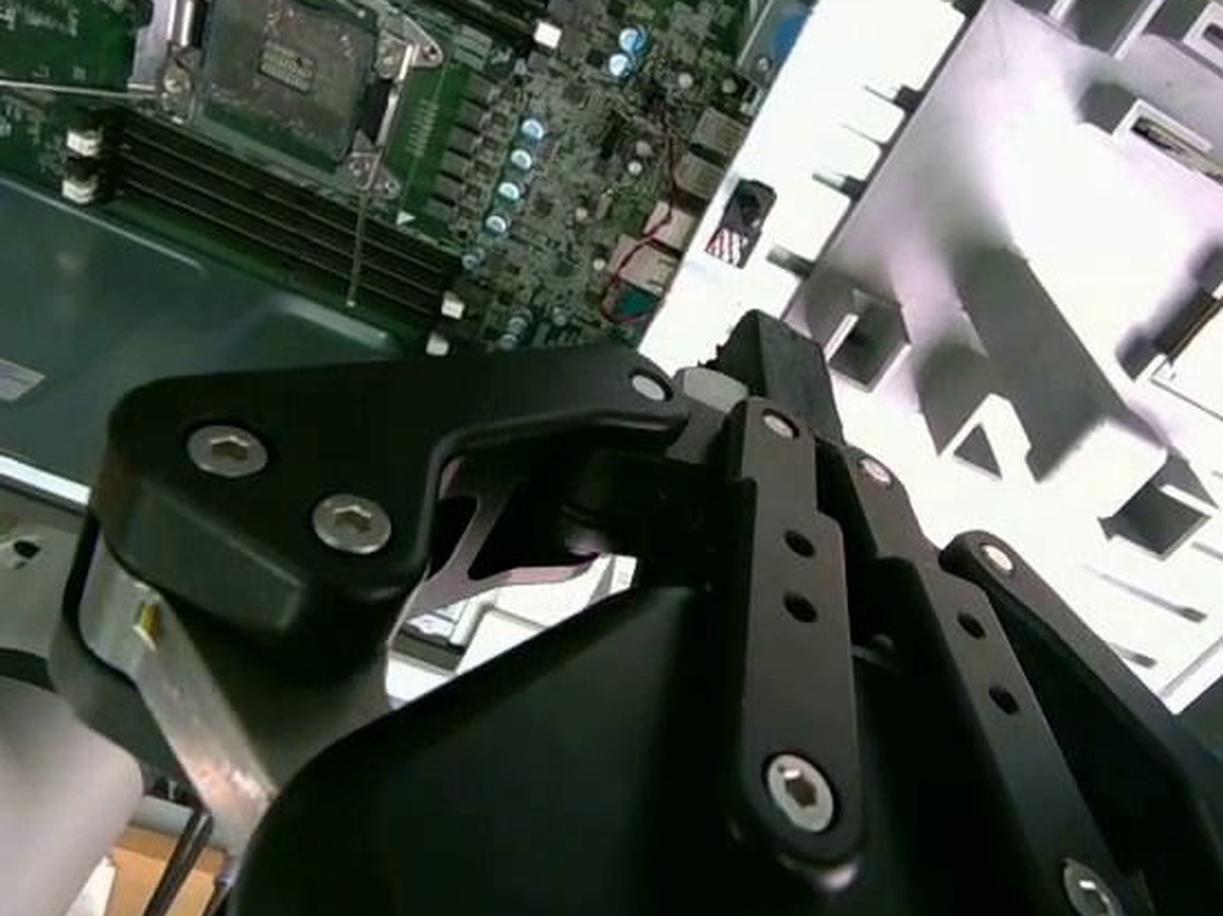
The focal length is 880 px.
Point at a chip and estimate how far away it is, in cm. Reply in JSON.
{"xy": [288, 65], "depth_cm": 32.1}
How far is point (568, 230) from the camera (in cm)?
35.3
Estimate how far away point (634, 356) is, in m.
0.122
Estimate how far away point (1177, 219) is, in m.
0.354
